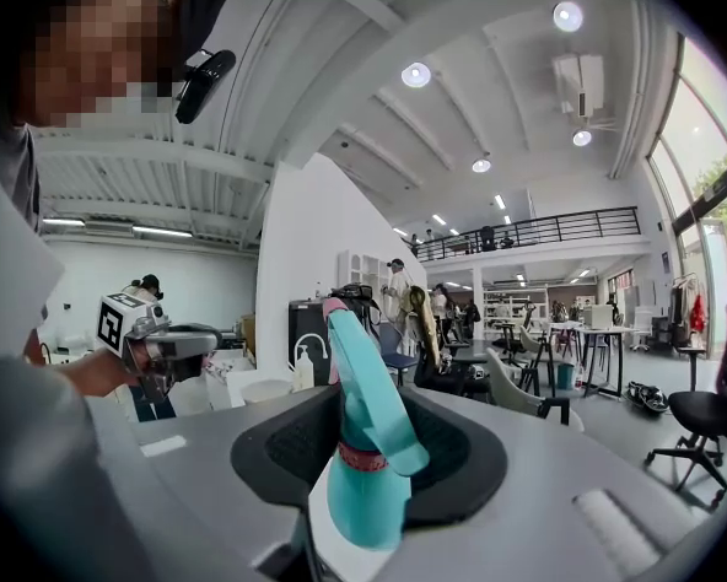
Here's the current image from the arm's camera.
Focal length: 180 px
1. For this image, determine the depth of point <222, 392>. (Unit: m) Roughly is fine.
1.3 meters
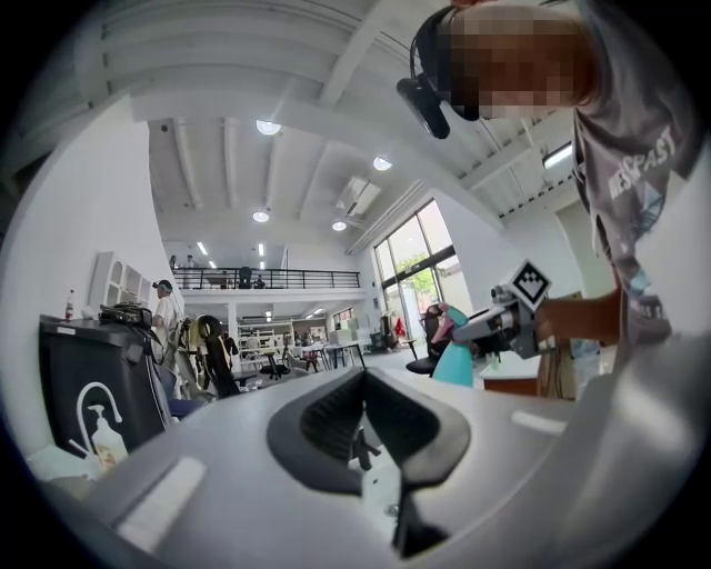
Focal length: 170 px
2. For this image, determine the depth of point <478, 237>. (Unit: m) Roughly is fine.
3.4 meters
